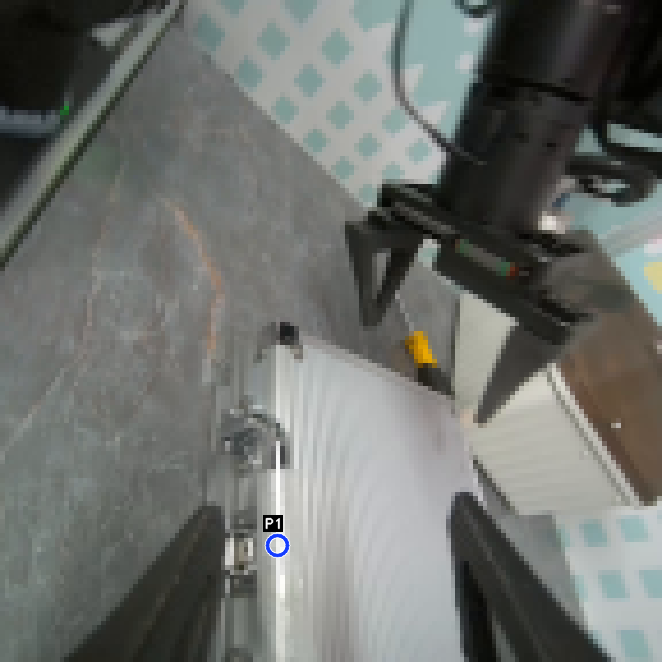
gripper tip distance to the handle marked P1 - 6 cm
